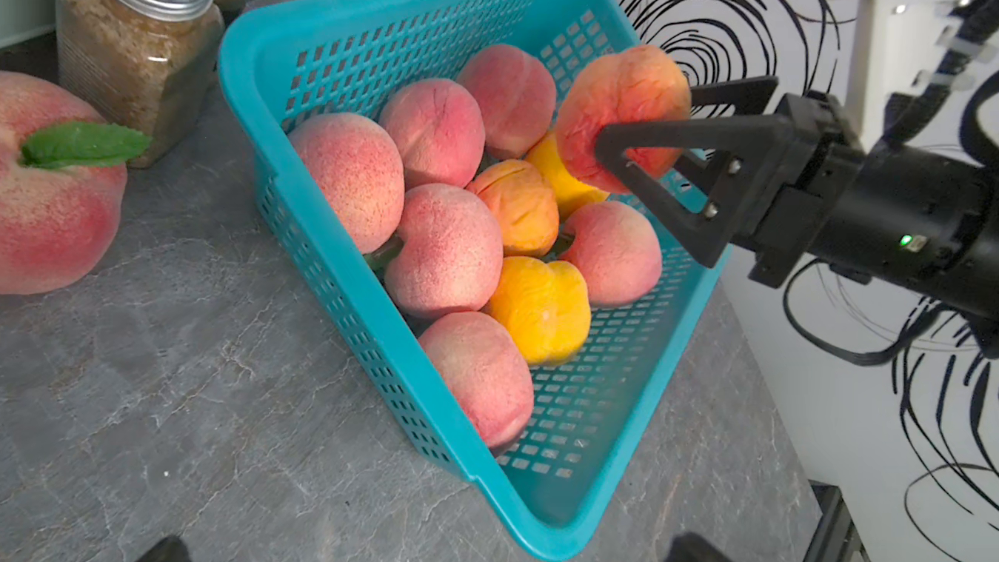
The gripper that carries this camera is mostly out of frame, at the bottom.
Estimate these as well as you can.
[INFO] forward TCP travel left to the silver-lidded spice jar (centimetres): 14.5
[INFO] tool-frame planar fingertip move to the teal basket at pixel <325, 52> (centimetres): left: 5.0, up: 6.9
[INFO] the silver-lidded spice jar lateral offset from the fingertips (centimetres): left: 10.8
[INFO] remaining stroke from fingertips to the teal basket (centimetres): 20.4
[INFO] remaining gripper advance to the pink-red peach at pixel <9, 228> (centimetres): 9.9
[INFO] fingertip approach offset of the pink peach at pixel <617, 256> (centimetres): 24.5
[INFO] EE-frame vertical error the silver-lidded spice jar (centimetres): up: 8.5
[INFO] the pink peach at pixel <617, 256> horizontal side vs hand: right
